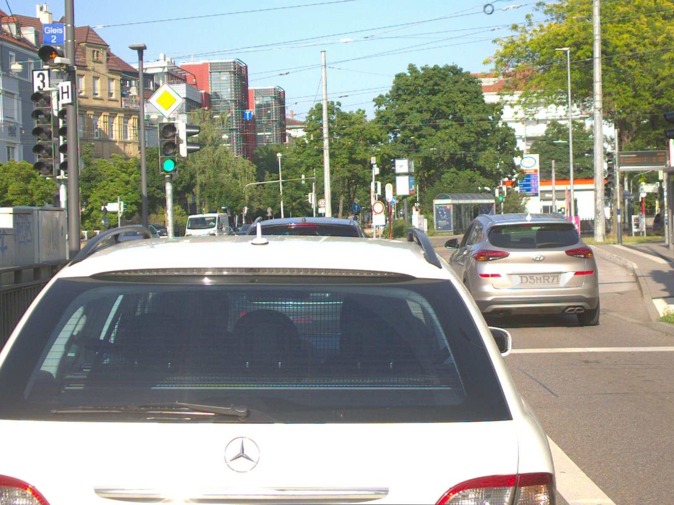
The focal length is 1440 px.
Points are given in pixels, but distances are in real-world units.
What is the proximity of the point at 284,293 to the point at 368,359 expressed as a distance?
349 millimetres

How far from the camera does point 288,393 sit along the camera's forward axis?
364 centimetres

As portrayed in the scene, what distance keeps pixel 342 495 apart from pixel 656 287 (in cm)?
2369

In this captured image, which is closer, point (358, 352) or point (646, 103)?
point (358, 352)

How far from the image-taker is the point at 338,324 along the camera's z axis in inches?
141

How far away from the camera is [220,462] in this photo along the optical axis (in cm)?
351

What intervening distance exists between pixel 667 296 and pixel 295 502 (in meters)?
22.6

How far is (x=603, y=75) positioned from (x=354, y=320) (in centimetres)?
6846

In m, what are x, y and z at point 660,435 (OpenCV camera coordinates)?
(2.36, 1.32, 10.51)

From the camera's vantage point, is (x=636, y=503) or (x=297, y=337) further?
(x=636, y=503)

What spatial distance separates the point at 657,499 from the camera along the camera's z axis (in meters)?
8.14

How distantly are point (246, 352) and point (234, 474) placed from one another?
0.32 meters

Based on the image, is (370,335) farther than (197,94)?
No

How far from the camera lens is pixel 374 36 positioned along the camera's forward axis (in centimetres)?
5800

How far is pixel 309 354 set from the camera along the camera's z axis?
378 centimetres

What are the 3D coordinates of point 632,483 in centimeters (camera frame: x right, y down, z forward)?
(176, 137, 861)

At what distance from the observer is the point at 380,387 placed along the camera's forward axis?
145 inches

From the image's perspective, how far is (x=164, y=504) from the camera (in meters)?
3.49

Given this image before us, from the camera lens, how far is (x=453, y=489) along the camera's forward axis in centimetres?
351

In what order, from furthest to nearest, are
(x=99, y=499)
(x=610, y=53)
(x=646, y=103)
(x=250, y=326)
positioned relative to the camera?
(x=646, y=103)
(x=610, y=53)
(x=250, y=326)
(x=99, y=499)

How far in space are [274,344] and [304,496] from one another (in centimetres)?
53

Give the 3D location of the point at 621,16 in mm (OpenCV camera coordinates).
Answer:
(13953, -11480, 70519)

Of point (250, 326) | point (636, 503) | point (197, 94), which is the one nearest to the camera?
point (250, 326)
